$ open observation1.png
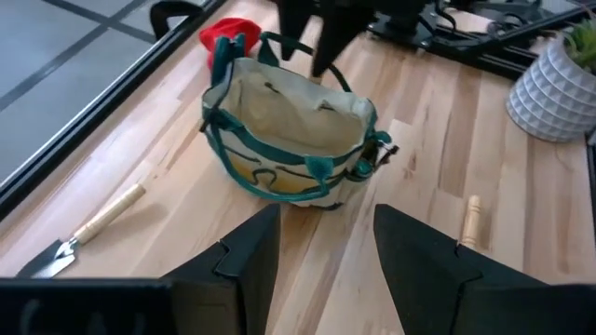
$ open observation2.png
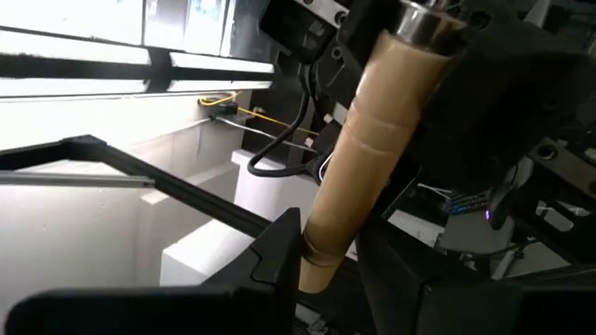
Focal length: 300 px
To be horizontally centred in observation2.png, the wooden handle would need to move left.
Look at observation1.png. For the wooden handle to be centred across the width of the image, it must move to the right.
